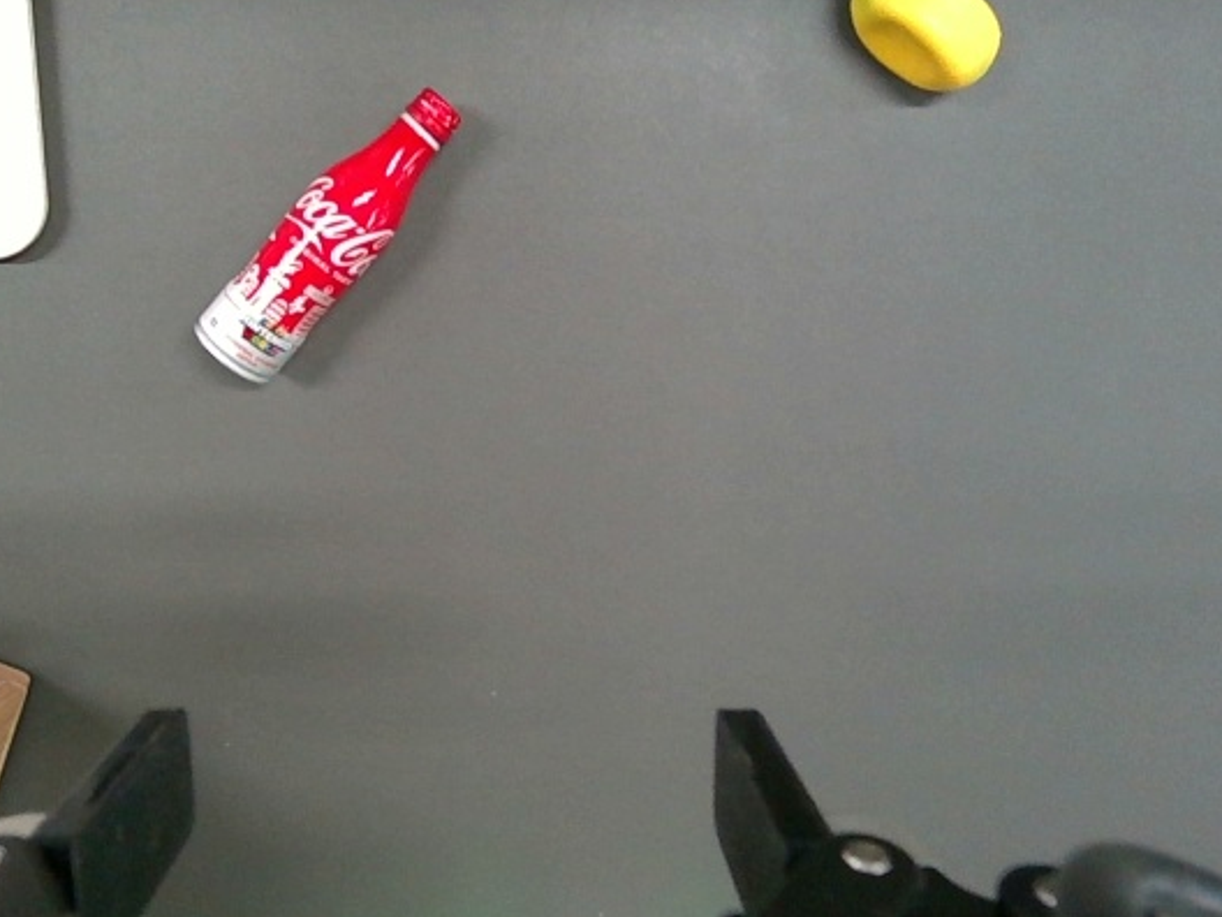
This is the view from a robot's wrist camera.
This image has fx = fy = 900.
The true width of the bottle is 50 millimeters.
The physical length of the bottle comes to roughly 187 millimeters.
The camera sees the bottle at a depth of 475 millimeters.
